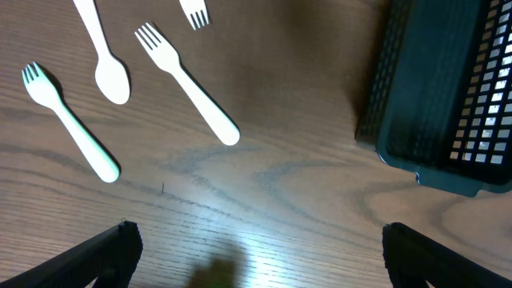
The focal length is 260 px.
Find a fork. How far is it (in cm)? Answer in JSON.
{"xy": [43, 93], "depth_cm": 28.2}
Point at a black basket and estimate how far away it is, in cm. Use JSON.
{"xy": [436, 123], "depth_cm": 29.8}
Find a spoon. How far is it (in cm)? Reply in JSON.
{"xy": [113, 82], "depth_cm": 28.7}
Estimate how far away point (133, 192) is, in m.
0.294
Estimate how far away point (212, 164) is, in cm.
29.6
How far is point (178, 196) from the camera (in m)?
0.295
